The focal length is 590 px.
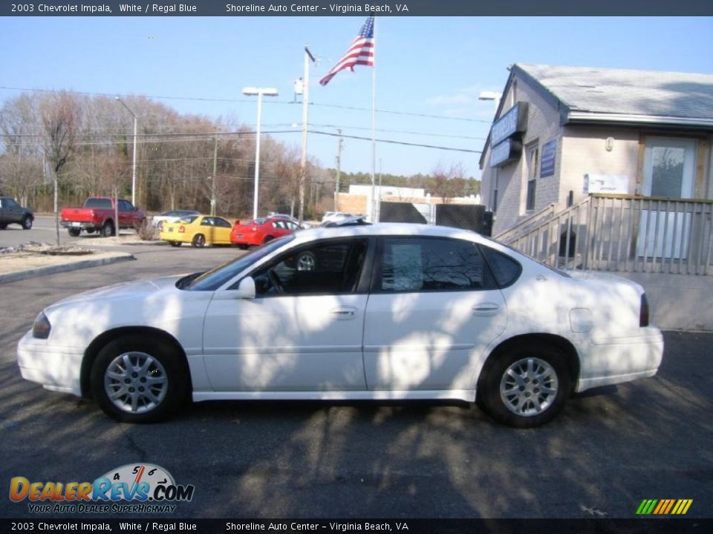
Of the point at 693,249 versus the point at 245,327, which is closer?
the point at 245,327

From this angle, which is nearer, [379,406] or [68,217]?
[379,406]

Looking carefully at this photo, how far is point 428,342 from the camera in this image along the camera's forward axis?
4.55 metres

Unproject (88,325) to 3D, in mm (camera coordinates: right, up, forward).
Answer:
(-2022, -446, 4465)

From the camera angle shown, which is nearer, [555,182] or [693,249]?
[693,249]

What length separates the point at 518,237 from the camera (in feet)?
31.7

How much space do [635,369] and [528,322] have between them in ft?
3.35

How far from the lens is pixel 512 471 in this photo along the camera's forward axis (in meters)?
3.92

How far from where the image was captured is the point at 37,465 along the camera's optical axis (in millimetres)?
3803

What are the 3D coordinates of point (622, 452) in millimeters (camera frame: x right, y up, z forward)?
(1928, -1351, 4293)

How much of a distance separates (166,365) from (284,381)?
0.89 meters

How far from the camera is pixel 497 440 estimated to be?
445 centimetres

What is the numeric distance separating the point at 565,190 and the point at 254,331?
8.14m

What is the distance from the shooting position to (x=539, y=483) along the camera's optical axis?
3.76 m

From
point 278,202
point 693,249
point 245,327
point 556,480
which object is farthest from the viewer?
point 278,202

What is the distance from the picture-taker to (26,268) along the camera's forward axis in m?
12.6

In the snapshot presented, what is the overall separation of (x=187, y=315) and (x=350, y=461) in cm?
164

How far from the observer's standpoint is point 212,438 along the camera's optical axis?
4324 millimetres

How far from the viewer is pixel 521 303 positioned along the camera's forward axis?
464 cm

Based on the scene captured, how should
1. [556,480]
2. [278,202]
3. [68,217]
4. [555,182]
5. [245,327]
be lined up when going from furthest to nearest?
[278,202] → [68,217] → [555,182] → [245,327] → [556,480]

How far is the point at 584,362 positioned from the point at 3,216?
30.7 m

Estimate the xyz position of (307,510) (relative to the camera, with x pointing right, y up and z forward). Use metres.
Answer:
(-0.28, -1.38, 3.35)

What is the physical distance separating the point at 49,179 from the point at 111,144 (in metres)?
6.55
